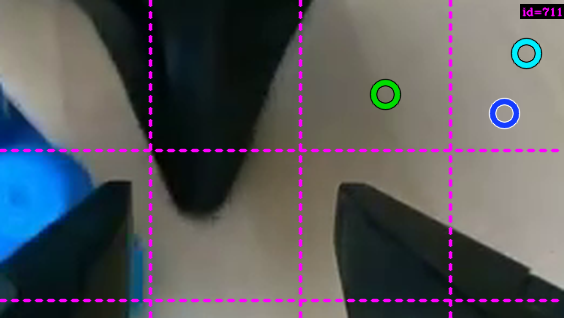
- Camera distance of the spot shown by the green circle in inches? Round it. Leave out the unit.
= 8
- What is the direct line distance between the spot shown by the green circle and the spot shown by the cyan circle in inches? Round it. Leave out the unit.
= 2
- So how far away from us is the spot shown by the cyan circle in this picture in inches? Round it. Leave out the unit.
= 9
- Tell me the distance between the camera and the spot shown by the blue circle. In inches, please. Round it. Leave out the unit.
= 9
